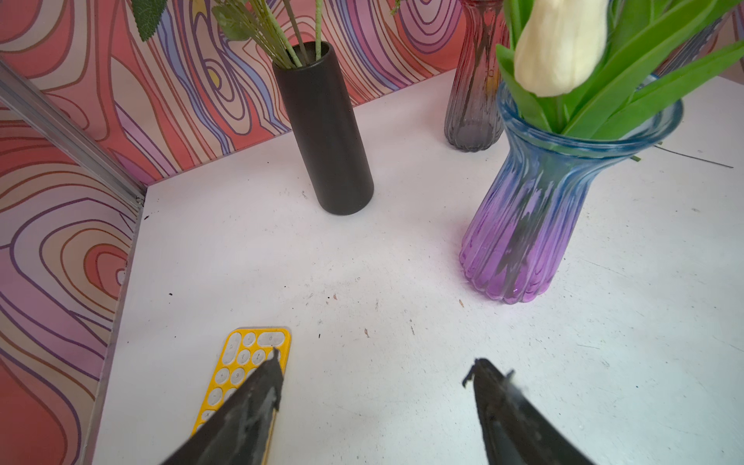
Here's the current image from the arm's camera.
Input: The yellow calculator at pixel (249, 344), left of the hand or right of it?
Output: Left, that's it.
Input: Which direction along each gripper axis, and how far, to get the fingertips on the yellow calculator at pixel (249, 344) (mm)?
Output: Move 156 millimeters to the left, 180 millimeters down and 166 millimeters forward.
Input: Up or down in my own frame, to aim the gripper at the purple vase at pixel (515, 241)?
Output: In the gripper's own frame, the vertical direction toward the purple vase at pixel (515, 241) is down.
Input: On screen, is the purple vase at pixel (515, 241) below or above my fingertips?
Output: The purple vase at pixel (515, 241) appears above the fingertips in the photo.
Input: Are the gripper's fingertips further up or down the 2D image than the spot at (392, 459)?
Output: In the 2D image, the gripper's fingertips appear further up.
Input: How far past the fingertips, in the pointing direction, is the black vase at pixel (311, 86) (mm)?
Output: Still 253 millimeters.
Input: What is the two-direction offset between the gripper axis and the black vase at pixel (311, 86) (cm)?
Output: In the gripper's own frame, pointing the fingers straight at the black vase at pixel (311, 86) calls for a shift of 6.7 centimeters to the left and 9.0 centimeters up.
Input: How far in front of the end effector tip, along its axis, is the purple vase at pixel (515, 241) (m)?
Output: About 0.144 meters.
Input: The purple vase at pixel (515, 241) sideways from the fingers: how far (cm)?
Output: I'd say 12.9 centimeters to the right.
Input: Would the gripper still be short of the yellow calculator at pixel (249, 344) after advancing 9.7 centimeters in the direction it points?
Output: yes
